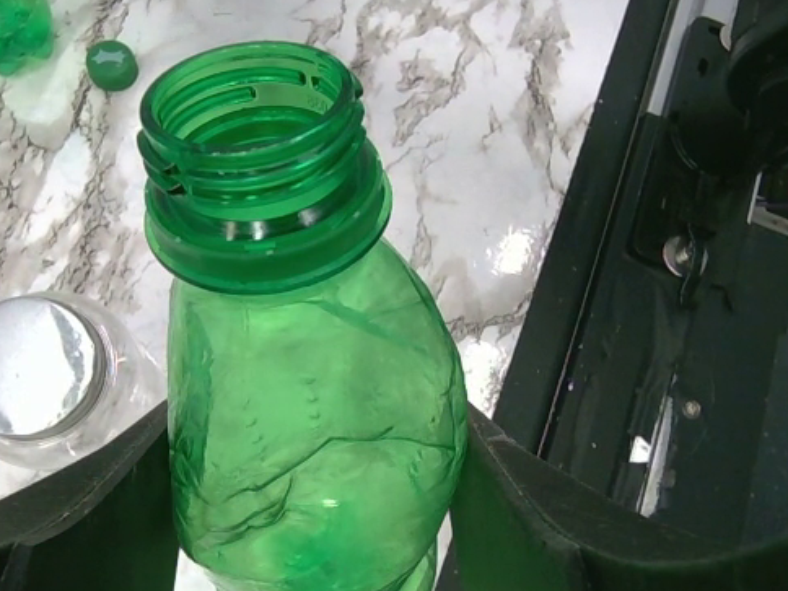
With columns numbered from the right edge, is the column shift that would bring the green cap at [109, 57] to the centre positive or negative?
Answer:
negative
To put a marker next to the green bottle at [319, 398] on the side nearest the green cap at [109, 57], should it go on the left or right of the green bottle at [319, 398] in the photo?
Answer:
left
If you moved straight from the lens to each object at the same pace, which trip, to the green bottle at [319, 398] or the green cap at [109, 57], would be slower?
Answer:
the green cap
Counting pixel rows from the top of the image, which of the green cap at [109, 57] or the green bottle at [319, 398] has the higher row index?
Answer:
the green bottle
